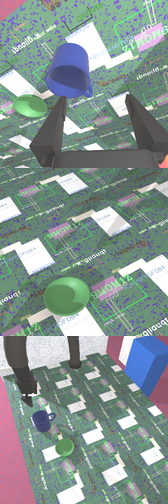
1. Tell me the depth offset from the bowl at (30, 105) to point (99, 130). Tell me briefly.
From the viewpoint, point (99, 130) is farther than the bowl at (30, 105) by approximately 9.5 centimeters.
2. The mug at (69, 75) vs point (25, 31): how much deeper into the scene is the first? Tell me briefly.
The depth of the mug at (69, 75) exceeds that of point (25, 31) by 5.3 centimeters.
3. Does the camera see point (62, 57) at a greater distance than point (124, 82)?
no
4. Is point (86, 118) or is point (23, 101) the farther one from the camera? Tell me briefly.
Out of point (86, 118) and point (23, 101), the one further from the camera is point (86, 118).
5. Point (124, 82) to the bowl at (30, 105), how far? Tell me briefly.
The straight-line distance between point (124, 82) and the bowl at (30, 105) is 26.8 centimeters.
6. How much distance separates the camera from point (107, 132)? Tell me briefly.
Point (107, 132) lies at roughly 48.9 centimeters from the camera.
